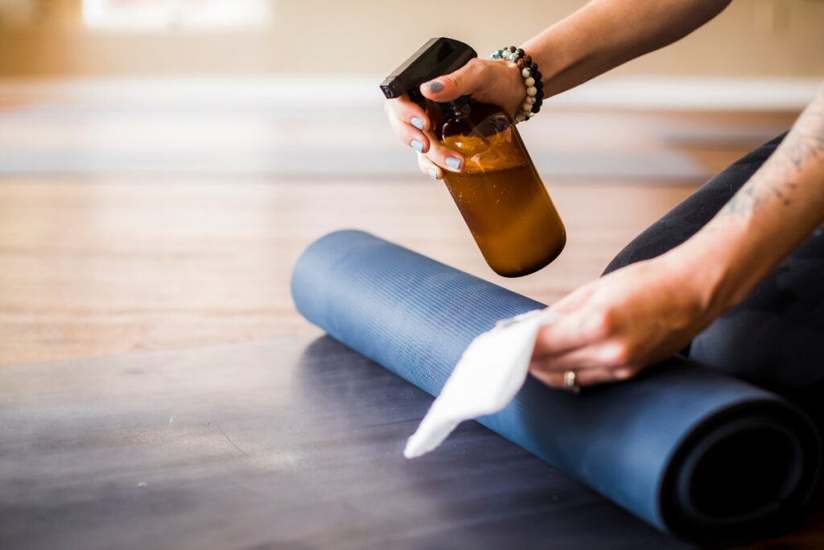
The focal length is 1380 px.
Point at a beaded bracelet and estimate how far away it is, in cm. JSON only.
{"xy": [527, 80], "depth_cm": 142.6}
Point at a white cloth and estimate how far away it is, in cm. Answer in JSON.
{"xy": [481, 378], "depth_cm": 111.9}
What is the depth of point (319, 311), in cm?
163.7
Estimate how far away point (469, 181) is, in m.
1.305
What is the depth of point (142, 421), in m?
1.368
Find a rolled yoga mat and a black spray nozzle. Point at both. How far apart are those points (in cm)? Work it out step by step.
Rolled yoga mat: at (592, 433), depth ≈ 115.1 cm
Black spray nozzle: at (426, 67), depth ≈ 126.6 cm
Offset across the image ≈ 34.9 cm
Depth offset = 126.6 - 115.1 = 11.5 cm
Total distance = sqrt(offset across the image^2 + depth offset^2) = sqrt(34.9^2 + 11.5^2) = 36.7 cm
